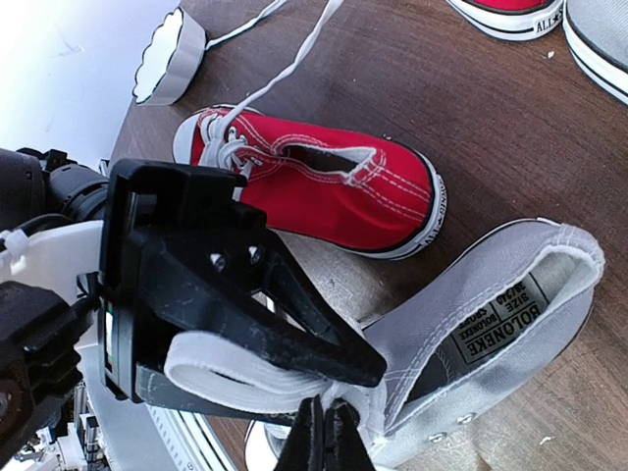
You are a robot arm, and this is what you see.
Prompt: Starting at the red sneaker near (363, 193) in the picture, which direction, left or right, leads horizontally to the grey shoe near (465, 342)?
Response: right

Prompt: Where would you grab the grey shoe, its left or right side, to pull it out toward the nearest side edge of the image?
Response: right

Prompt: If the robot was trying to centre the white scalloped bowl near (173, 56), did its aim overshoot to the right?
Response: yes

Prompt: If this image were split down the middle into two tiles, which tile would hold the white scalloped bowl near (173, 56), left or right?
Response: left

